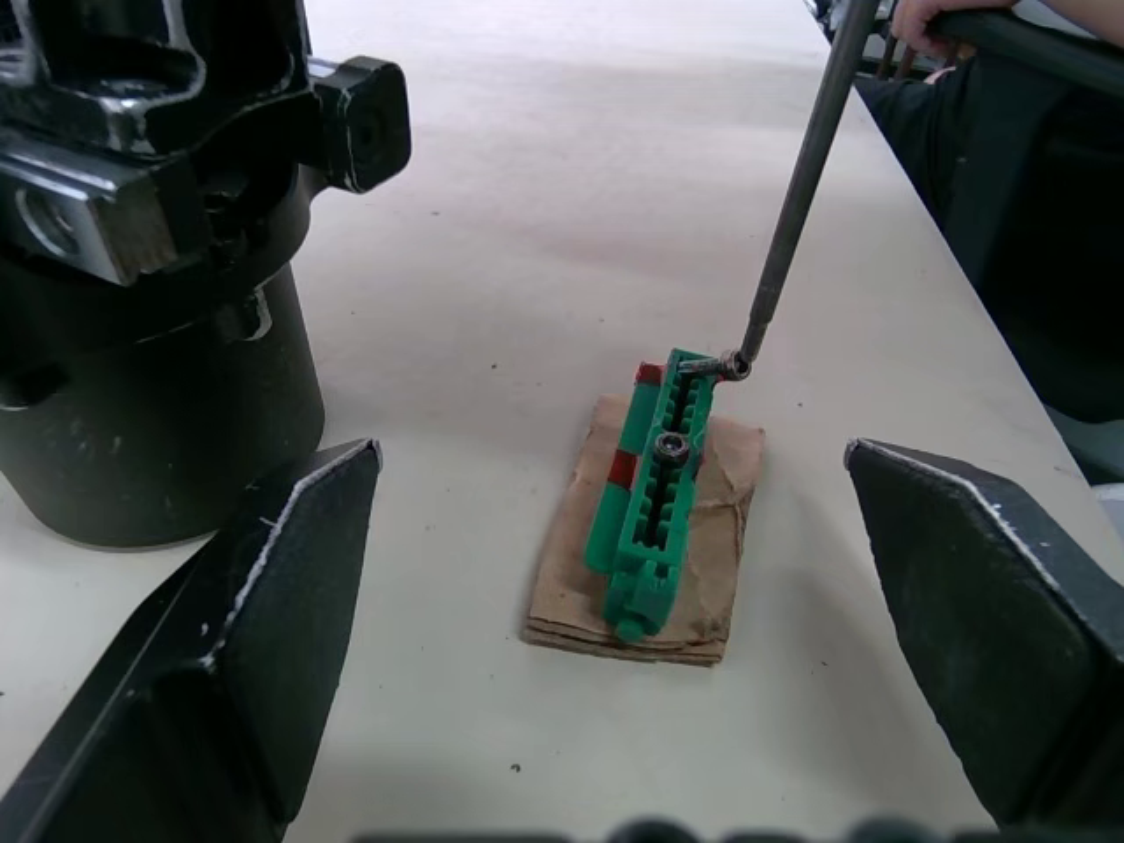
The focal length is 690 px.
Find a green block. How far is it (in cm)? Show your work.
Location: (638, 534)
Endpoints: (607, 483), (692, 505)
Span in pixels = √((692 - 607)² + (505 - 483)²) = 88 px
Actual span ≈ 1.3 cm
Distance from the camera = focal length · actual span / span in pixels = 690 · 1.3 / 88 = 10.2 cm
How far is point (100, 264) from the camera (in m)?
0.061
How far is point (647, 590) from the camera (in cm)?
9.0
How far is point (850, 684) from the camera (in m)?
0.091
